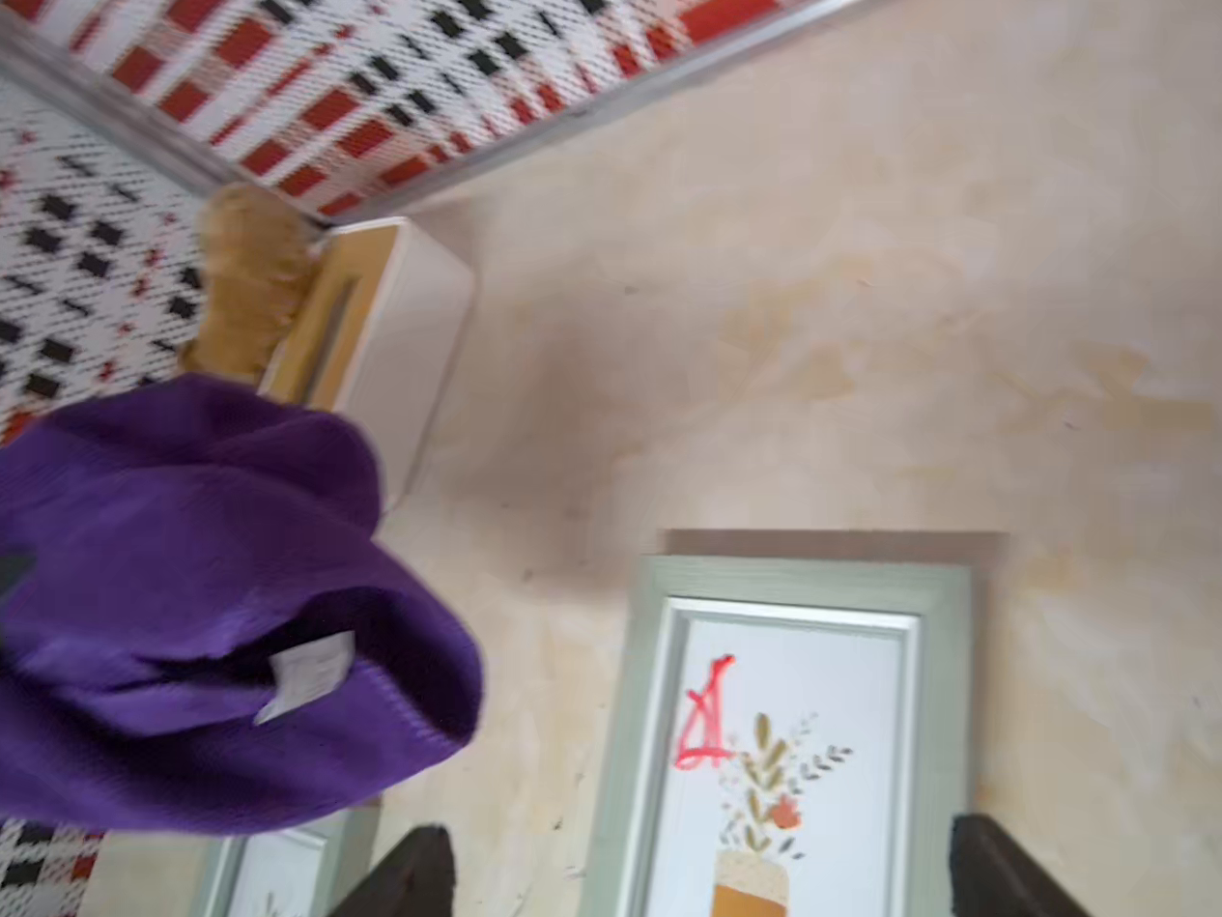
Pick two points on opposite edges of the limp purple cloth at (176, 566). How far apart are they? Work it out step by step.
Physical size ≈ 13.1 cm
Opposite edges: (161, 385), (200, 831)
Size in the image = √((200 − 161)² + (831 − 385)²) = 448 px
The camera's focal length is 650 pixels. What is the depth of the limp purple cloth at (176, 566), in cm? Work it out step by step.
Depth = focal length × physical size / size in the image = 650 × 13.1 / 448 = 19.0 cm
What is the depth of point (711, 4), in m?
0.42
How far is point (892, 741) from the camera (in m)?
0.23
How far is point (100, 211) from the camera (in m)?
0.59
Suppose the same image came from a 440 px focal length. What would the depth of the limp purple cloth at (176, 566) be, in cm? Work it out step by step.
Depth = focal length × physical size / size in the image = 440 × 13.1 / 448 = 12.9 cm
